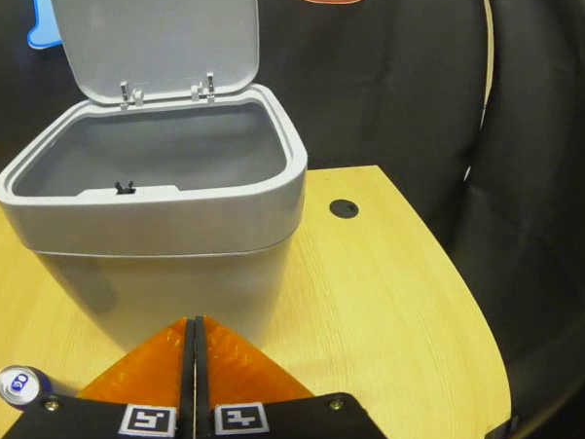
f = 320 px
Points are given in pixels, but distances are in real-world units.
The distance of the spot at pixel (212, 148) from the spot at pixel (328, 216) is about 26.9 cm.
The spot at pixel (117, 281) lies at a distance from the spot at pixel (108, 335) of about 13.5 cm.
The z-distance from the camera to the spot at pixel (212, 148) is 32.0 cm.
